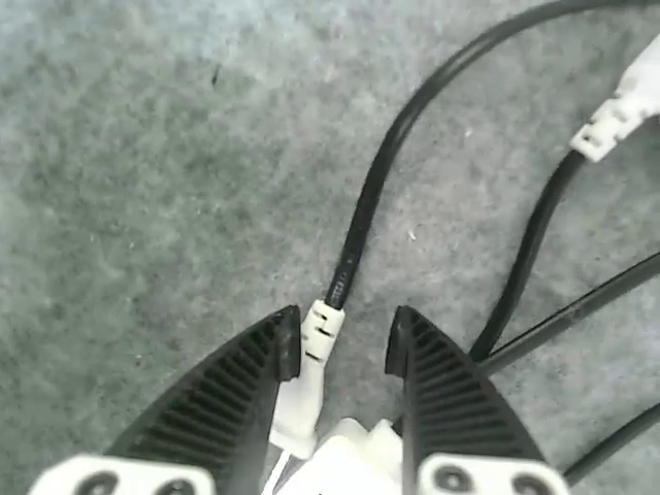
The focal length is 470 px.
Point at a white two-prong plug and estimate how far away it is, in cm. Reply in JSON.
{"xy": [307, 388], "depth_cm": 13.3}
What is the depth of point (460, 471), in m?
0.075
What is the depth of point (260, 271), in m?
0.140
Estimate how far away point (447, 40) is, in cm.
12.5
